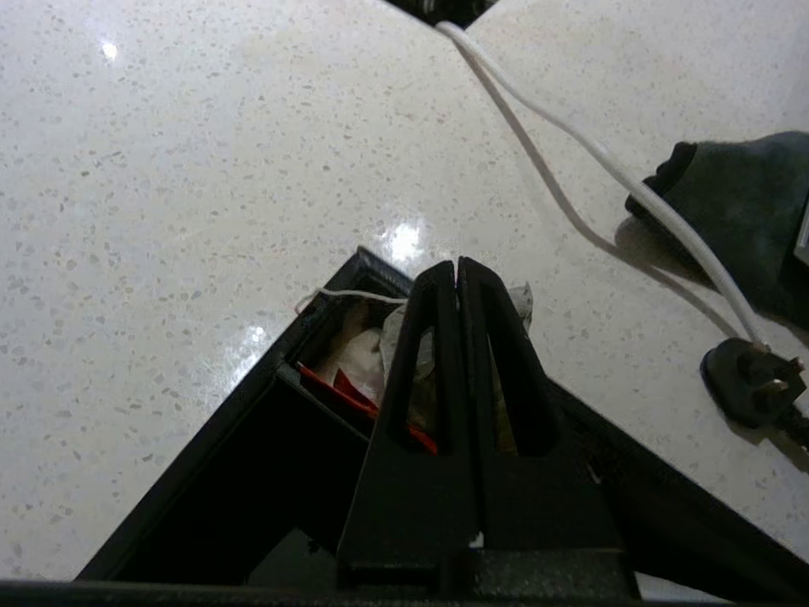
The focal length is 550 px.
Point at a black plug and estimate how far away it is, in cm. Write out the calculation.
Location: (753, 381)
Edge pixels: (736, 421), (764, 347)
Apparent size = √((764 - 736)² + (421 - 347)²) = 79 px
Actual size ≈ 3.6 cm
Distance from the camera = focal length × actual size / apparent size = 550 × 3.6 / 79 = 25.1 cm
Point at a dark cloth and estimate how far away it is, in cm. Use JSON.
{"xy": [735, 184], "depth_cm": 27.6}
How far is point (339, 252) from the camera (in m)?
0.26
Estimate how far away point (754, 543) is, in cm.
13.5
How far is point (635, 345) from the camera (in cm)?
26.6
